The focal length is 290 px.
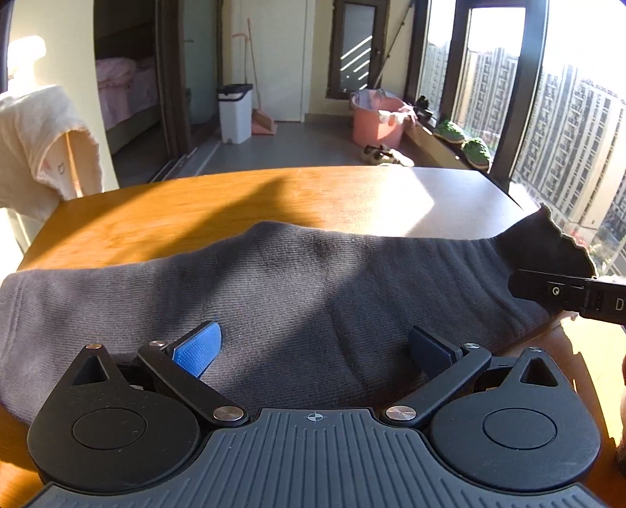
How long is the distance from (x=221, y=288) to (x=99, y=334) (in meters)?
0.083

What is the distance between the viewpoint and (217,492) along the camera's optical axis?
3.7cm

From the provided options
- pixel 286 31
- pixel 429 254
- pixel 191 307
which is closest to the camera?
pixel 191 307

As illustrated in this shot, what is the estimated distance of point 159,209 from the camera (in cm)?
26.5

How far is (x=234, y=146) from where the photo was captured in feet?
6.050

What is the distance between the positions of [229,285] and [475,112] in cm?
180.5

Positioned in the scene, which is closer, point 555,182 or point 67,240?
point 67,240

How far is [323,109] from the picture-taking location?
2292 millimetres

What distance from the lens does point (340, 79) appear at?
6.991 feet

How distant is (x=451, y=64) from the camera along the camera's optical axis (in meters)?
1.406

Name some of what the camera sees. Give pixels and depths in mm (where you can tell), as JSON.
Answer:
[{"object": "cream towel", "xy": [43, 145]}, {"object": "pink tub", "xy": [378, 121], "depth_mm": 1731}, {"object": "wooden table", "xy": [243, 207], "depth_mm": 272}, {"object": "dark grey knitted garment", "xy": [297, 289], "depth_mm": 176}]

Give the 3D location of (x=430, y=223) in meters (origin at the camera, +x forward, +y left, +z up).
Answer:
(0.274, -0.114, 0.035)

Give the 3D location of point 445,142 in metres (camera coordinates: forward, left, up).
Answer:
(1.558, -0.793, 0.708)

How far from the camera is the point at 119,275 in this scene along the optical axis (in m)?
0.167

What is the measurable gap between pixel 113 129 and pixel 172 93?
2.049 ft

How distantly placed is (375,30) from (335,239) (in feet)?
8.214

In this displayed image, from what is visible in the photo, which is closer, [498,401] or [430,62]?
[498,401]

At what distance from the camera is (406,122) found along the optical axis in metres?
1.842
